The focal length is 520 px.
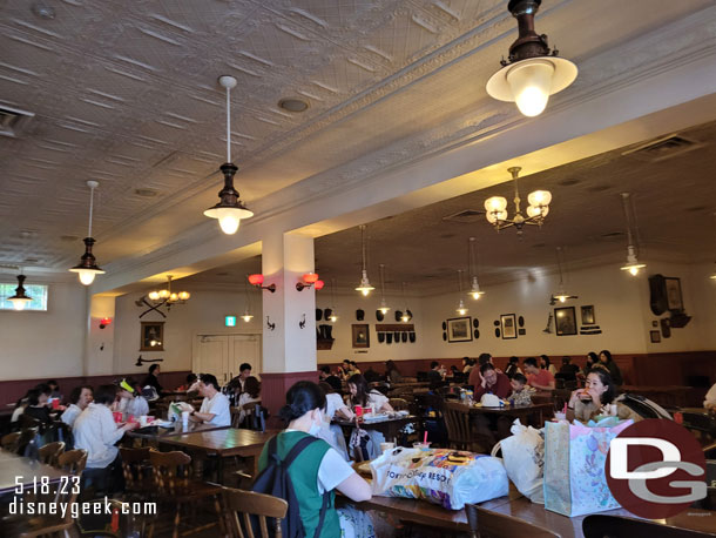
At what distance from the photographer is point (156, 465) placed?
158 inches

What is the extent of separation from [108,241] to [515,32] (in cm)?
816

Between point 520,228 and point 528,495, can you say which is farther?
point 520,228

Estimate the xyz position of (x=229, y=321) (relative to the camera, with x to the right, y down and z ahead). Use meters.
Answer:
(-3.77, 1.53, 15.16)

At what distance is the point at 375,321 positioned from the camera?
17469 mm

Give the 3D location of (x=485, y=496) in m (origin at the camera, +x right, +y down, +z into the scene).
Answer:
(0.58, 1.04, 2.37)

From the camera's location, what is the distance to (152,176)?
6367mm

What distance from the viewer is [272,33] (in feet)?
12.1

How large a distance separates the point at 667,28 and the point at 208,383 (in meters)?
5.65

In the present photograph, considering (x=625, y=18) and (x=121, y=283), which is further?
(x=121, y=283)

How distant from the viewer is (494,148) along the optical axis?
4.61 metres

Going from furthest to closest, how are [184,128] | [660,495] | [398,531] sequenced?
[184,128] → [398,531] → [660,495]

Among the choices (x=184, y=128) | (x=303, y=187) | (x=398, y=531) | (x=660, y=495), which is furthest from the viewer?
(x=303, y=187)

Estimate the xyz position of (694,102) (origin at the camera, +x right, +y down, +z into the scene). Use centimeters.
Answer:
(230, -113, 353)

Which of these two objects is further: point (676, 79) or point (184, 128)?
point (184, 128)

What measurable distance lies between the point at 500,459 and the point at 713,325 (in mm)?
12727

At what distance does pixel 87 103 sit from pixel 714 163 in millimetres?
7164

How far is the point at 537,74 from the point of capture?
8.48 ft

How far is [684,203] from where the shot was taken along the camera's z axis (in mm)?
8273

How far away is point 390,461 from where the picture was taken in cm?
274

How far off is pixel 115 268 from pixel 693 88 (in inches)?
439

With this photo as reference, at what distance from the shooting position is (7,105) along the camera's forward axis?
455 cm

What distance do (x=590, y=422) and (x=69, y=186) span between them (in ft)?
21.3
